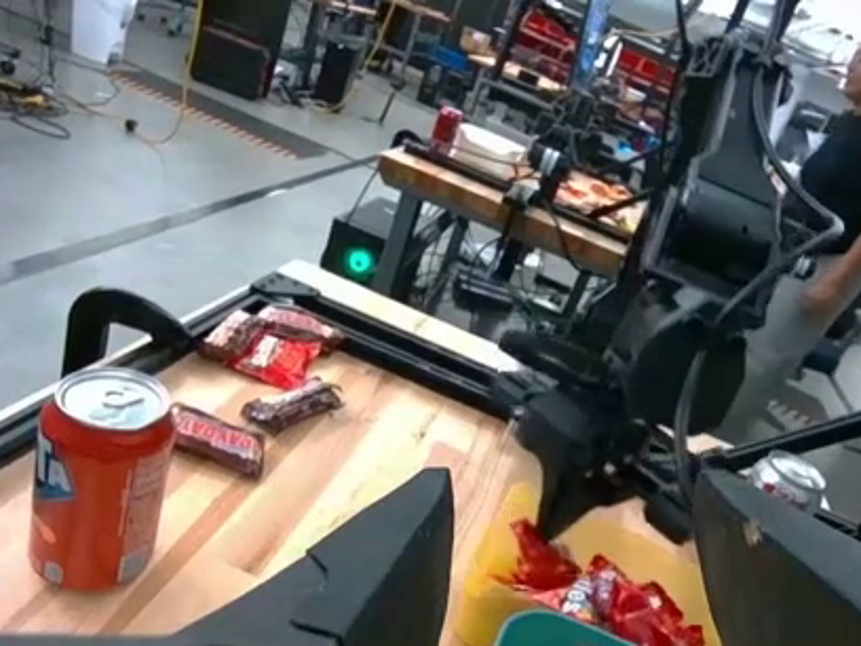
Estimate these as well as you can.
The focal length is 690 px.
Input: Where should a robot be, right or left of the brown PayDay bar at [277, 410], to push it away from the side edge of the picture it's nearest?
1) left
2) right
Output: 1
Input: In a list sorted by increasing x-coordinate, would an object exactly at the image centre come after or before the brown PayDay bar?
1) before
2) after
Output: 2
